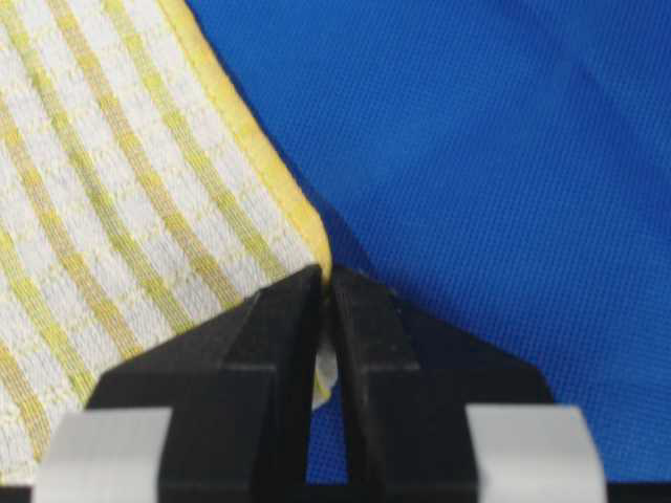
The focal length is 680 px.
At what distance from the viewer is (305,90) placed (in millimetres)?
167

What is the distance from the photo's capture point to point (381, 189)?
0.529 feet

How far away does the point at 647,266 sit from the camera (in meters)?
0.15

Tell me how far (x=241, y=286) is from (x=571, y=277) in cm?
7.7

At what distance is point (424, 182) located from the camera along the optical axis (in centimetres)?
16.1

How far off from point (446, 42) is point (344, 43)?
25mm

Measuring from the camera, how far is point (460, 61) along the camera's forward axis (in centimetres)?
16.7

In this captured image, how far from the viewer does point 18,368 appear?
0.16 meters

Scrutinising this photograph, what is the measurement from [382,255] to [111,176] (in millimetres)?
70

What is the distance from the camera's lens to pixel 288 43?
0.556 ft

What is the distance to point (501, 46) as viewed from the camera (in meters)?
0.17

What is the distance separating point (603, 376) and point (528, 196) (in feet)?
0.14

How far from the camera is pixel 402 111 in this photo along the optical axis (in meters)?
0.17

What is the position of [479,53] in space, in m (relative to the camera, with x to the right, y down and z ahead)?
(0.036, -0.051, 0.167)

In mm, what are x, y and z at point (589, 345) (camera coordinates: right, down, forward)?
(57, 18, 150)

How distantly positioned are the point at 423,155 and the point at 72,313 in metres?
0.09

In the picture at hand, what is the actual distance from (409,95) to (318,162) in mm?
28

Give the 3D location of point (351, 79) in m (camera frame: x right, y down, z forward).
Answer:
(0.005, -0.045, 0.167)
